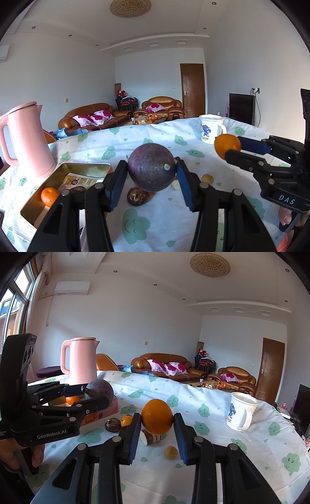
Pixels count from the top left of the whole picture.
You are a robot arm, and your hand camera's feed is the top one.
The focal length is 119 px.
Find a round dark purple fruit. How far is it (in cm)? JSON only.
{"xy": [151, 167], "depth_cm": 10.0}
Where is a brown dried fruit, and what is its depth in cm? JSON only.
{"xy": [138, 196], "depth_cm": 18.4}
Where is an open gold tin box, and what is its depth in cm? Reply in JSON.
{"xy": [85, 167], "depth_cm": 24.7}
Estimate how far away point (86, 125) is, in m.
2.107
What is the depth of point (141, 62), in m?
3.963
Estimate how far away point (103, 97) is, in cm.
368.5
